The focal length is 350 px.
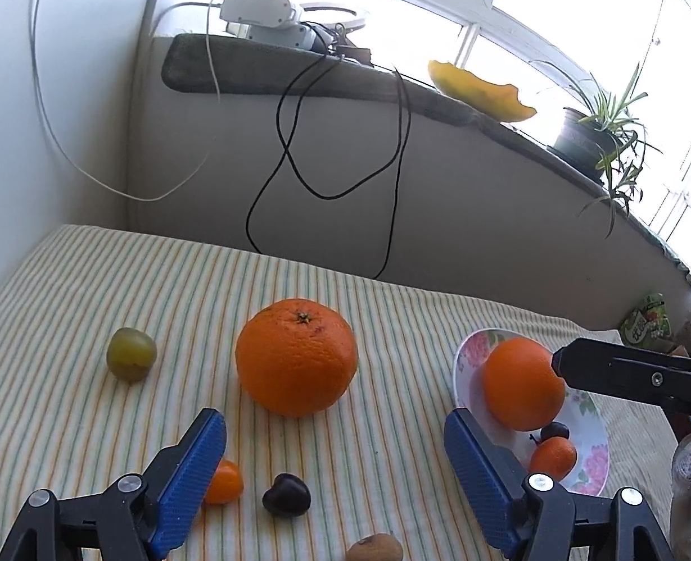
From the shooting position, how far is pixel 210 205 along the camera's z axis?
0.467m

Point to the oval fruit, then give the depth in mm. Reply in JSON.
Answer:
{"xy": [374, 555], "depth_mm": 125}

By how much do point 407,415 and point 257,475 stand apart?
0.113 m

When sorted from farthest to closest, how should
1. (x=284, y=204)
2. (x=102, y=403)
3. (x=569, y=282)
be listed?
(x=569, y=282), (x=284, y=204), (x=102, y=403)

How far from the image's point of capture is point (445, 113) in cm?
42.4

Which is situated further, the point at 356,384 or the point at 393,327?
the point at 393,327

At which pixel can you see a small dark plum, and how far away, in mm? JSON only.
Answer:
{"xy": [286, 494], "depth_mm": 145}

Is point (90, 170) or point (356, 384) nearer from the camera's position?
point (356, 384)

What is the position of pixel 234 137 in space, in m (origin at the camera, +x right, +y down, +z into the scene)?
(-0.145, -0.193, 0.415)

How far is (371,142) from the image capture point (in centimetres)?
44.2

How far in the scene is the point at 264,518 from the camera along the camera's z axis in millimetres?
145

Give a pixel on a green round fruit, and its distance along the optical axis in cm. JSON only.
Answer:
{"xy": [131, 352], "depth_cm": 17.2}

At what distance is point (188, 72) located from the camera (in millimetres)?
351

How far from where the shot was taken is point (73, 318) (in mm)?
195

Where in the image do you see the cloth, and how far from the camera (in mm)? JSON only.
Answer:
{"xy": [297, 444], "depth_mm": 187}

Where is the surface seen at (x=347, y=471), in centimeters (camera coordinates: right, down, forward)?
(0.2, 11.2, 18.1)

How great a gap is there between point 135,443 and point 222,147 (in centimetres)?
38.5

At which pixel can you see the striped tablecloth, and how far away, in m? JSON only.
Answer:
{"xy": [61, 397], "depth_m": 0.149}

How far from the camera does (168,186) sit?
1.449ft

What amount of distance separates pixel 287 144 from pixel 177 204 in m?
0.194

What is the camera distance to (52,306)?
0.193 metres

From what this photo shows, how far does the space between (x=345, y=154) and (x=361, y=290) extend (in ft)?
0.722
